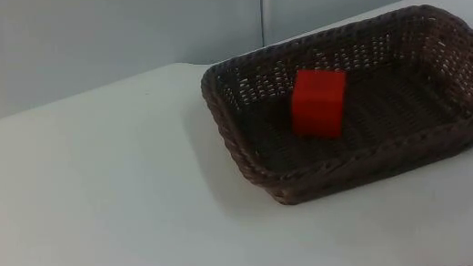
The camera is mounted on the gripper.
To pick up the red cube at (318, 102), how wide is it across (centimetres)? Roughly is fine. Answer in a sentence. The breadth of the red cube at (318, 102) is about 5 cm.
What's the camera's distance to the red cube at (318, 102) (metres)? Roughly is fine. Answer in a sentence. The range from the camera to the red cube at (318, 102) is 0.55 m.
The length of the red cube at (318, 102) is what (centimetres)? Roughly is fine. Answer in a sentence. Measured end to end, the red cube at (318, 102) is approximately 7 cm.
